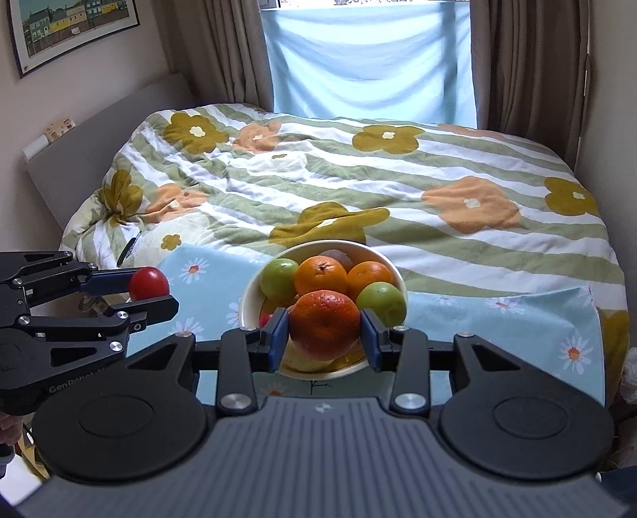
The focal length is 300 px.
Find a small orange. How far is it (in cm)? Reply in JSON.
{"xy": [319, 272], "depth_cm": 31.2}
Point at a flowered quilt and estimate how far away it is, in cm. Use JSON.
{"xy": [472, 212], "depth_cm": 70.1}
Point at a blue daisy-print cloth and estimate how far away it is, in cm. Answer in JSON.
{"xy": [552, 330], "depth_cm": 27.8}
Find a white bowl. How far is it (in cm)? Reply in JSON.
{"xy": [253, 299], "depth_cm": 36.2}
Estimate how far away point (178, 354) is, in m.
0.076
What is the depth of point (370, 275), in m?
0.330
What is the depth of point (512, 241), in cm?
61.1
